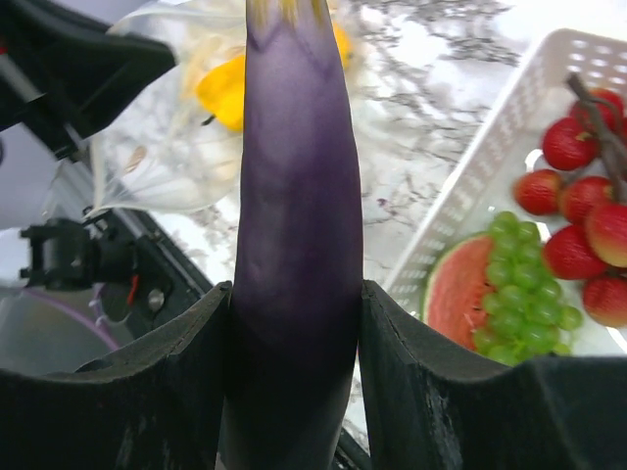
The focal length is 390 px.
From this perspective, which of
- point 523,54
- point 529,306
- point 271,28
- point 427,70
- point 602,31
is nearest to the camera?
point 271,28

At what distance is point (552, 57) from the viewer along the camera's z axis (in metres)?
0.27

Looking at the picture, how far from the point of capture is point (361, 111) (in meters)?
0.41

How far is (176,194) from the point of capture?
1.795 feet

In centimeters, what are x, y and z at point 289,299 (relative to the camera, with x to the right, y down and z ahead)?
(-0.8, 1.8, 11.0)

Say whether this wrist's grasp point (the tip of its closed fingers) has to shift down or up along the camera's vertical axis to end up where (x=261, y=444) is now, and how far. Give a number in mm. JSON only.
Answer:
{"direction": "down", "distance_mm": 45}

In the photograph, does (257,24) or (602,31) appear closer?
(257,24)

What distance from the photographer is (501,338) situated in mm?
289

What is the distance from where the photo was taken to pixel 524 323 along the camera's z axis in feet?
0.93

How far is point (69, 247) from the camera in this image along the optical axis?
0.47 m

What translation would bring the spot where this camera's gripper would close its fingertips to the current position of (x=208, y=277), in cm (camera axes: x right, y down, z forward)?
(-13.6, 3.3, 35.3)

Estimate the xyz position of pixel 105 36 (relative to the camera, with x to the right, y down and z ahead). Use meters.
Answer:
(-0.125, -0.119, 0.225)

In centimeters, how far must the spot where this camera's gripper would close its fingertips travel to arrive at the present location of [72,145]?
17.9

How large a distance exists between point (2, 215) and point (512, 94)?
0.82m

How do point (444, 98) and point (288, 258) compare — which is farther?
point (444, 98)

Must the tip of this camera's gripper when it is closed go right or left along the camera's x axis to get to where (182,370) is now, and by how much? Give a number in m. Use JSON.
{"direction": "left", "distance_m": 0.021}

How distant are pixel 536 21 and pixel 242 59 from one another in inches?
11.39

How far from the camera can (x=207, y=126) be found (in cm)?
52.7

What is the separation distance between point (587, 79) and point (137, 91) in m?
0.33

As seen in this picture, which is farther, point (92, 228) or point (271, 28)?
point (92, 228)

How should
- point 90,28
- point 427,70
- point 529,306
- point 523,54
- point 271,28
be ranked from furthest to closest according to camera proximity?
1. point 427,70
2. point 523,54
3. point 529,306
4. point 90,28
5. point 271,28

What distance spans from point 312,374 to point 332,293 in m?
0.03

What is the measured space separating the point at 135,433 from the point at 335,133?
0.275 ft

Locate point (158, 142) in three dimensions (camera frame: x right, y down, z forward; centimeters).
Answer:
(-24.0, -14.4, 57.8)

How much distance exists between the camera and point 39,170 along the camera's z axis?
0.70 meters

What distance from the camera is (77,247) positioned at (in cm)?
47.7

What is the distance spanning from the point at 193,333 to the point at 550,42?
0.976 ft
